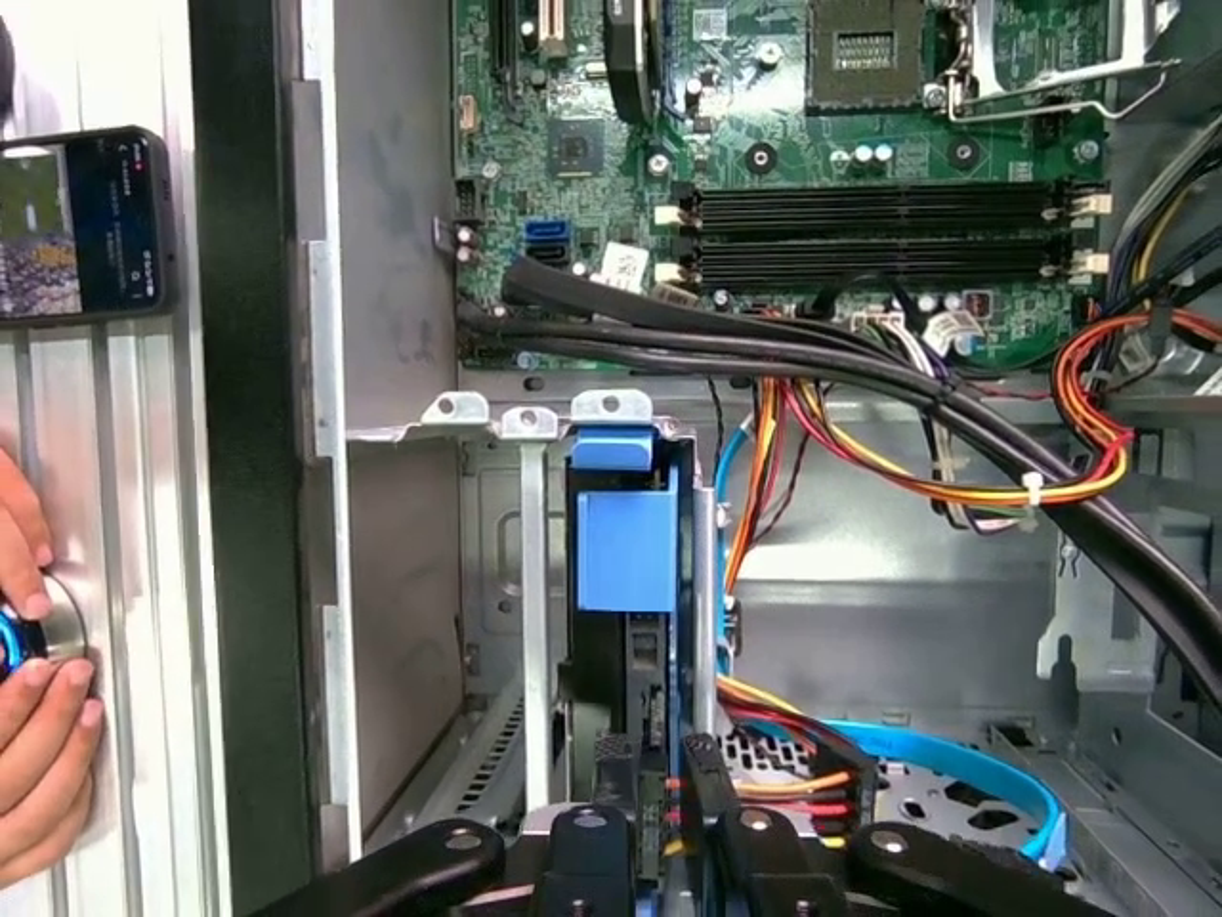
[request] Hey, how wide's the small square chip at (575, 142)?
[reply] About 22mm
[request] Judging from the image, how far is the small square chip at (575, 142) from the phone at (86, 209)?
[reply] About 216mm
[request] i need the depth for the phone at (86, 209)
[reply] About 323mm
